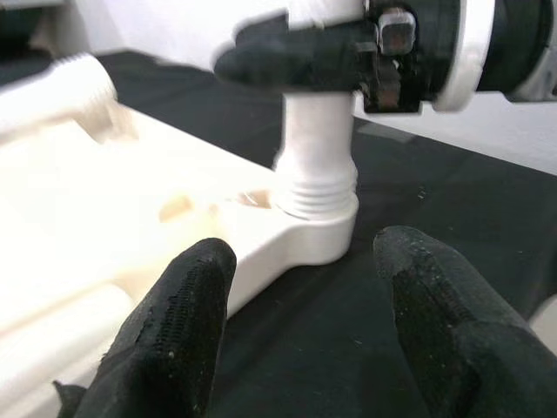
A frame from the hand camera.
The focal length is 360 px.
<question>Depth to the corner socket at pixel (315,228), please. [centimeters]</question>
<answer>21.9</answer>
<question>point (293,225) further than 10 cm from cam
Answer yes or no.</question>
<answer>yes</answer>
<question>Work out how far point (195,318) is from the camera's viewpoint. [centimeters]</question>
<answer>6.8</answer>
<question>When you look at this picture and think about how far things are from the camera, which would you say is nearer, point (95,122) or point (71,366)?</question>
<answer>point (71,366)</answer>
<question>Would you say point (399,91) sits under 26 cm away from the camera? Answer yes or no.</question>
<answer>yes</answer>
<question>Tell me the distance from the viewpoint to point (121,306). [centimeters]</question>
<answer>15.7</answer>
<question>Find the depth of point (315,387). [centimeters]</question>
<answer>17.4</answer>
